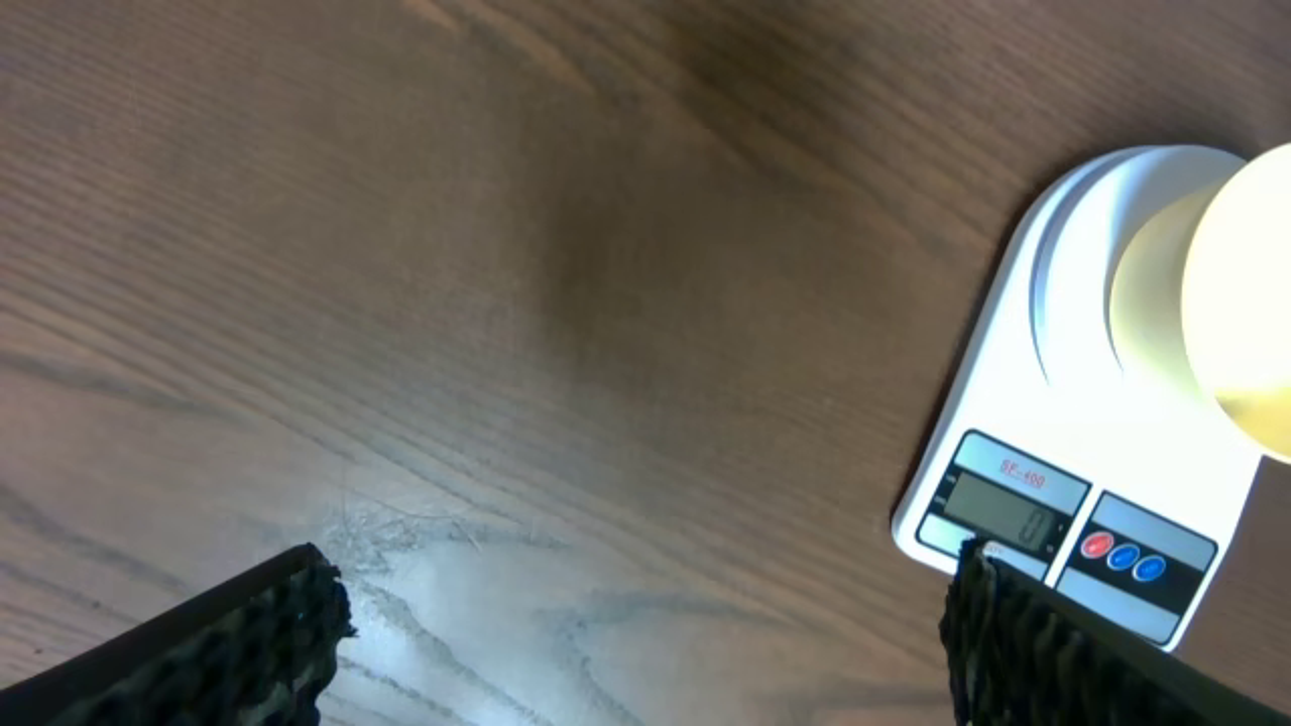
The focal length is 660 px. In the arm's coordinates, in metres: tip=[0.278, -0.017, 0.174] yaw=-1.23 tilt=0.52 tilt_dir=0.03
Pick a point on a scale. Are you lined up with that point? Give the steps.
Scale: pixel (1082, 470)
Going straight down, the gripper lands at: (572, 461)
Gap right in the image ≈ 0.224 m
Gap up in the image ≈ -0.004 m
Image right, in the arm's axes = (cos(yaw), sin(yaw)) = (cos(-1.23), sin(-1.23)) = (0.334, -0.942)
Image up, in the arm's axes = (-sin(yaw), cos(yaw)) = (0.942, 0.334)
Move = gap right * image right + gap up * image up = 0.224 * (0.334, -0.942) + (-0.004) * (0.942, 0.334) = (0.071, -0.212) m
Goal = tip + move = (0.278, -0.017) + (0.071, -0.212) = (0.349, -0.229) m
Length of the move = sqrt(0.071^2 + (-0.212)^2) = 0.224 m
Lined up (within 0.02 m)? 0.224 >= 0.02, so no
